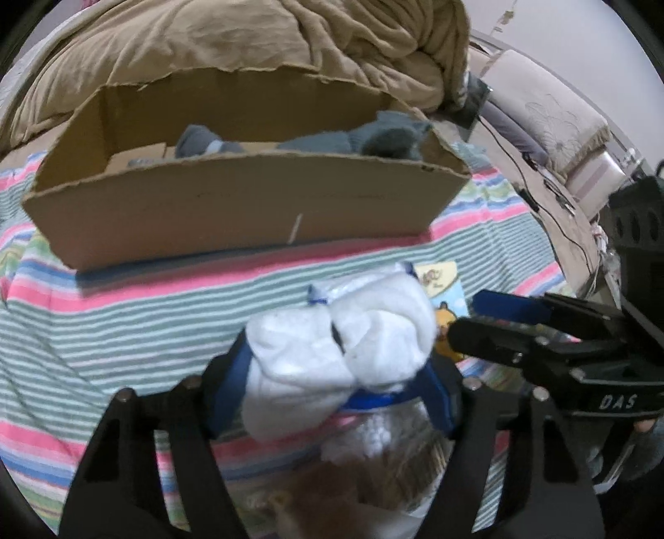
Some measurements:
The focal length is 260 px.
How far into the scene is the torn brown cardboard box at (249,207), counting from the camera? Give it in m. Answer in JSON.
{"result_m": 0.111}
Estimate how far from the lens pixel (125,159) is. Give it in m. Answer in JSON.
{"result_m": 0.137}
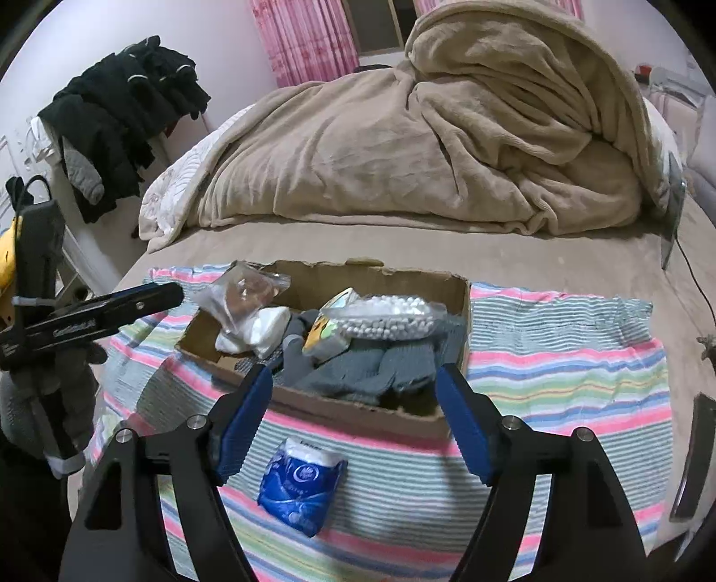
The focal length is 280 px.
How far into the scene is pixel (568,408), counting from the camera? Give it in m. Answer in JSON.
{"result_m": 0.161}
Estimate how far from the lens the bed at (402,250) is. Give it in m. Answer in JSON.
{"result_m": 0.389}
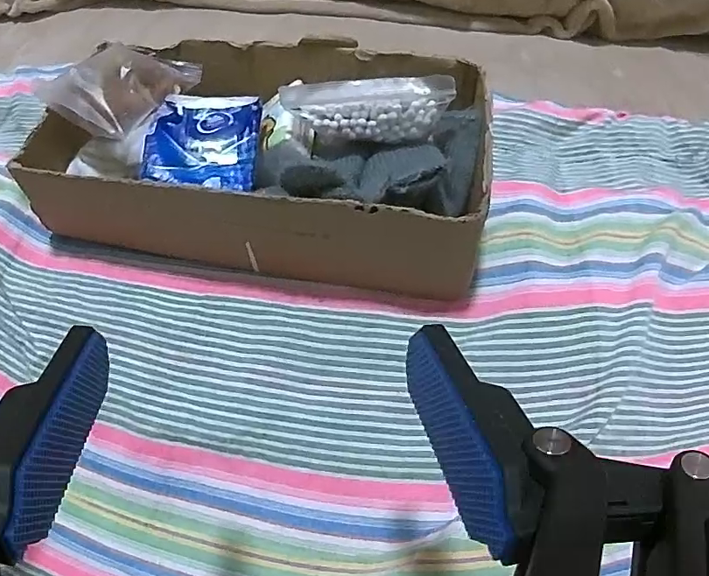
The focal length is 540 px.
How far into the scene is the blue packet at (199,151), counting from the camera? Give it in m. Answer in JSON.
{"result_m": 0.264}
Estimate how far from the lens the striped cloth at (353,385) is. Give it in m. Answer in JSON.
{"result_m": 0.259}
